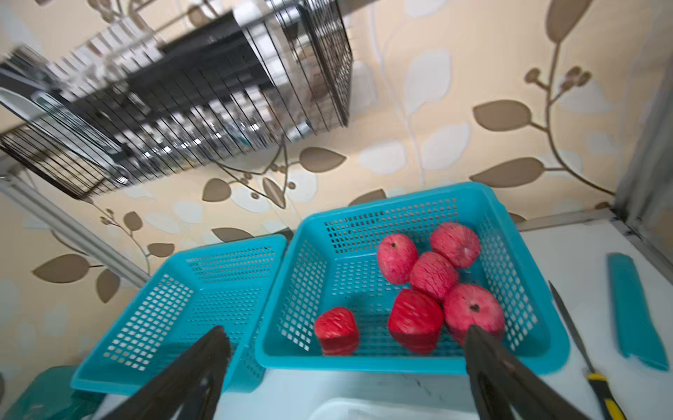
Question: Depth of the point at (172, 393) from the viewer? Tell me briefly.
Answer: It's roughly 2.7 inches from the lens.

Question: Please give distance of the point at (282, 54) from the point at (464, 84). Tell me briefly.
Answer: It's about 10.6 inches.

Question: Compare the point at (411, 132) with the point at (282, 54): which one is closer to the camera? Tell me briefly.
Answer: The point at (282, 54), it seems.

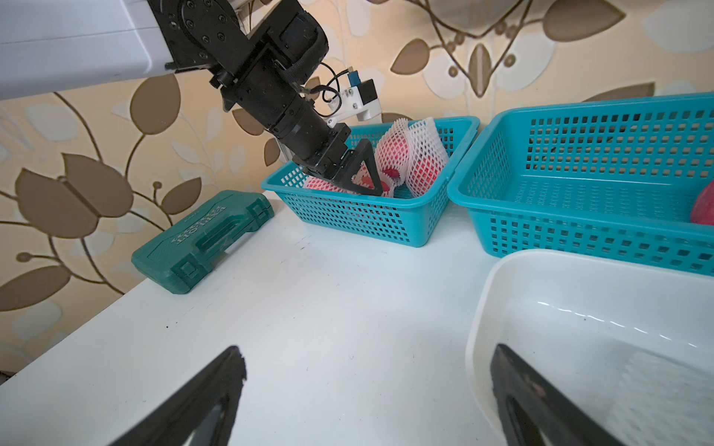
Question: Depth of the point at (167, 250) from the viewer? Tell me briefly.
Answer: It's roughly 19.6 inches from the lens.

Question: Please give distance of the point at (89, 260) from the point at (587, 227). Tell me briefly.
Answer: It's about 32.9 inches.

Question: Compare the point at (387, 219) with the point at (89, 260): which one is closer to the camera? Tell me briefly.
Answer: The point at (387, 219), it seems.

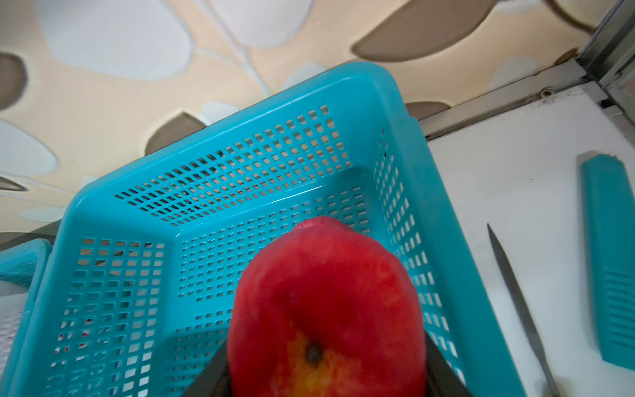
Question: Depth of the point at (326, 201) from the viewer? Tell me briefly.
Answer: It's roughly 9.8 inches from the lens.

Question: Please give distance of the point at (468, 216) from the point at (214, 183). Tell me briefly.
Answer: It's about 9.9 inches.

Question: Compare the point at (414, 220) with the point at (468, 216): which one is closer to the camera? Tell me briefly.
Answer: The point at (414, 220), it seems.

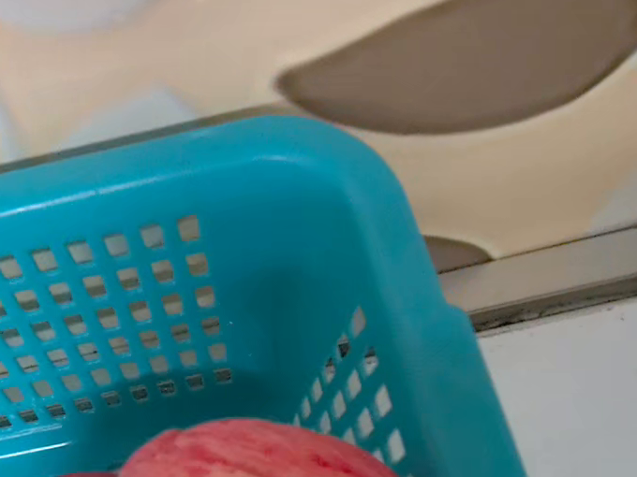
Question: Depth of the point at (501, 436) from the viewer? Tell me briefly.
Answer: It's roughly 5.2 inches from the lens.

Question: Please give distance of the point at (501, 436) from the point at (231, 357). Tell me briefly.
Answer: It's about 4.4 inches.

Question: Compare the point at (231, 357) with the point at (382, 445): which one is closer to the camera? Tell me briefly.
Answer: The point at (382, 445), it seems.

